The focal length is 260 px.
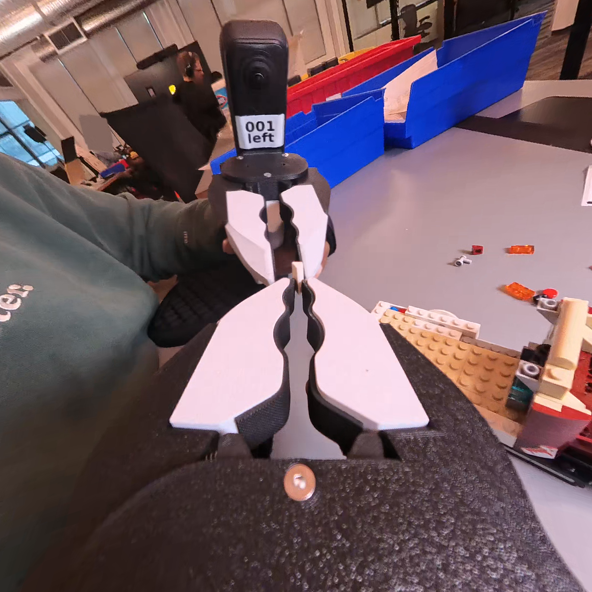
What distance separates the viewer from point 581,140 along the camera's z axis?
320 millimetres

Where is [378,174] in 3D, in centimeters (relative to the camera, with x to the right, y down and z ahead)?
(14.4, -21.2, 46.0)

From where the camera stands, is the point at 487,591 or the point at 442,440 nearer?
the point at 487,591

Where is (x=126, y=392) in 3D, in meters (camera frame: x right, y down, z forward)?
(-0.152, 0.088, 0.239)

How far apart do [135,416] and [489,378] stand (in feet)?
0.58

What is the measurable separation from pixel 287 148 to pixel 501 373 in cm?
38.0

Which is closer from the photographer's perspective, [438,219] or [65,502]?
[65,502]

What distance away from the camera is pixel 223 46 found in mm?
168

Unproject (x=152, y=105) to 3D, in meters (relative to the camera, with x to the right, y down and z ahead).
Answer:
(-0.602, -0.799, 1.122)

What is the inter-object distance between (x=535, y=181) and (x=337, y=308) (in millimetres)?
345

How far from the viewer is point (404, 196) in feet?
1.23

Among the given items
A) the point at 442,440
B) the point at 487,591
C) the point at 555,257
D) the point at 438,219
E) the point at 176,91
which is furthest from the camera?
the point at 176,91

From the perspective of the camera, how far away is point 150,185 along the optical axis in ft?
13.08

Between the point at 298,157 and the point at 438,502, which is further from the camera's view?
the point at 298,157

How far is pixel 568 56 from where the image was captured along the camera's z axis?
1.59 m

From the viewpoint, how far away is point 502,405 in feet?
0.46

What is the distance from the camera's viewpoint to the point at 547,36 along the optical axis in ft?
11.00

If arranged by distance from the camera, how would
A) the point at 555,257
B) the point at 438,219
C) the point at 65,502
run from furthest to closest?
the point at 438,219, the point at 555,257, the point at 65,502

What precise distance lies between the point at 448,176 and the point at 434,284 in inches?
8.76

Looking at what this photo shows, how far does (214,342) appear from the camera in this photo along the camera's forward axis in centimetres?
8.8

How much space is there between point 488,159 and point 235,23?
36.5 cm

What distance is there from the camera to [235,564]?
1.58 inches

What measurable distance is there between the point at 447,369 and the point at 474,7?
4141 mm
